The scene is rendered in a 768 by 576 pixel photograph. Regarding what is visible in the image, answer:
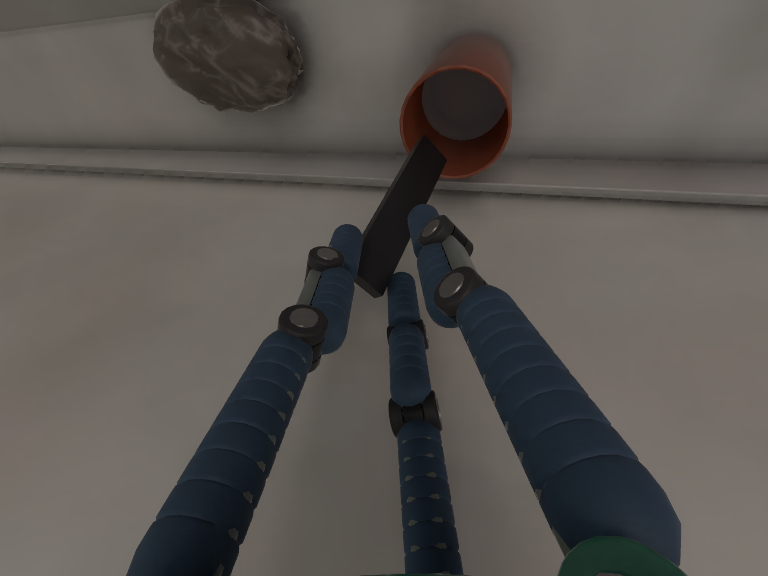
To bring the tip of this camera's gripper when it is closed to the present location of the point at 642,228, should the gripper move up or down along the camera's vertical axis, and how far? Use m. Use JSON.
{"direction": "up", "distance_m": 0.033}

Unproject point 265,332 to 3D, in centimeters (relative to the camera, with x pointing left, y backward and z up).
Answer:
(8.6, -24.1, -3.2)

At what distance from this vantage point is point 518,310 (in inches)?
3.09

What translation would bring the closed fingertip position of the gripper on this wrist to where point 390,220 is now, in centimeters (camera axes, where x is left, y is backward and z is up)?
(0.0, -2.5, 2.4)

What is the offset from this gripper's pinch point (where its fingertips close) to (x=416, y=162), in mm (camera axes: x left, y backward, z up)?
(-18, -50, 67)

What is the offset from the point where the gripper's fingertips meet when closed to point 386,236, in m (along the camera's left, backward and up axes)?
(0.002, -0.021, 0.014)

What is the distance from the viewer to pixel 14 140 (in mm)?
543

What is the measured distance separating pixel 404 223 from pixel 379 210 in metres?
0.018

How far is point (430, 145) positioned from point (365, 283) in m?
0.119

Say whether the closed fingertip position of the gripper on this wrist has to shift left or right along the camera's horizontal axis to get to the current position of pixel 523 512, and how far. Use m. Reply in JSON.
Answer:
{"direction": "right", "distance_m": 0.061}

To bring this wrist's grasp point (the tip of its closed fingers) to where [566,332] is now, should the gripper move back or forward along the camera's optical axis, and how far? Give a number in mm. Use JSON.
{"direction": "forward", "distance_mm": 44}

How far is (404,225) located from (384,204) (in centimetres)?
1.7

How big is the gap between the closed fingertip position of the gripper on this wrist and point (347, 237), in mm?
25

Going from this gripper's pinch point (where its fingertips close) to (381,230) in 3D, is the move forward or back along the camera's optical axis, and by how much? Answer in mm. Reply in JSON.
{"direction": "forward", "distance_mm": 20}

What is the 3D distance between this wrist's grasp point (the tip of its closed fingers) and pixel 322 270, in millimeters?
46

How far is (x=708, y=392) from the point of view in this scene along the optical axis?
0.176 meters

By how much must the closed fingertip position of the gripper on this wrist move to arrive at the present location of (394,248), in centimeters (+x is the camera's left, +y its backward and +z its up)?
(-0.2, -2.3, 0.8)

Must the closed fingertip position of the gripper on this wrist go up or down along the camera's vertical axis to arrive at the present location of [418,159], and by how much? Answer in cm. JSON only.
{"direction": "up", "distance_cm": 7.0}

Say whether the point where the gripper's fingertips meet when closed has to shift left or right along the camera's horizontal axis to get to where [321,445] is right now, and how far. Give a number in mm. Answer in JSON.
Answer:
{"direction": "left", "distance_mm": 38}

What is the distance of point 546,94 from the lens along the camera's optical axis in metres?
0.287
